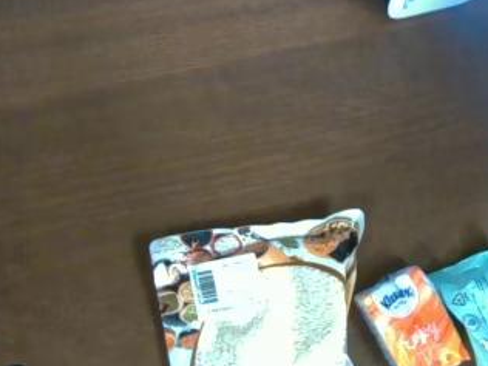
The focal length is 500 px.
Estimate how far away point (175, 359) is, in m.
0.35
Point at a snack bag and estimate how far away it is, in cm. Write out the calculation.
Location: (400, 305)
Endpoints: (381, 345), (445, 309)
Size in the image = √((445 - 381)² + (345 - 309)²) = 73 px
True size ≈ 5.2 cm
Depth = focal length · true size / size in the image = 500 · 5.2 / 73 = 35.6 cm
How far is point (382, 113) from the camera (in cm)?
40.4
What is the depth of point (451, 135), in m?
0.41
